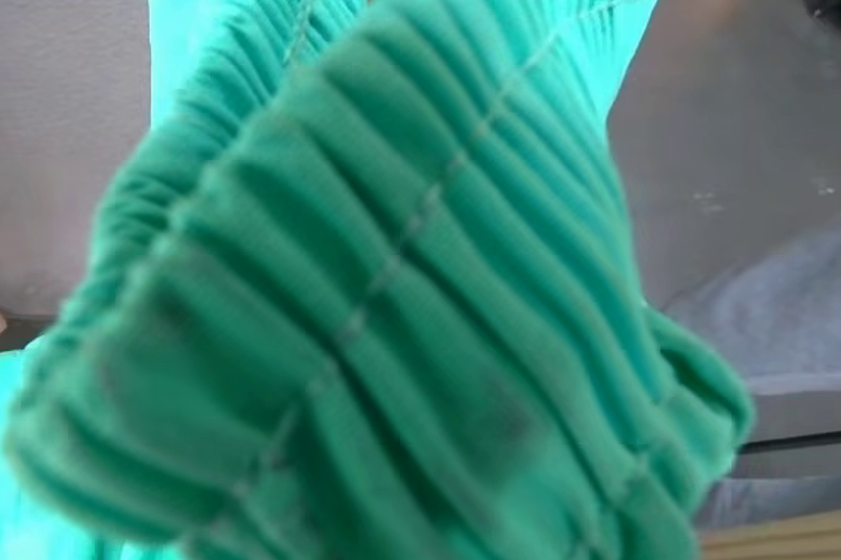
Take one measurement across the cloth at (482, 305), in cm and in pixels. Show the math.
Physical size ≈ 8.1 cm
Opposite edges: (138, 148), (747, 426)
Size in pixels = √((747 - 138)² + (426 - 148)²) = 669 px
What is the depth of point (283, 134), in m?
0.061
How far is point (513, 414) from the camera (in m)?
0.061
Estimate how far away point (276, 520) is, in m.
0.058
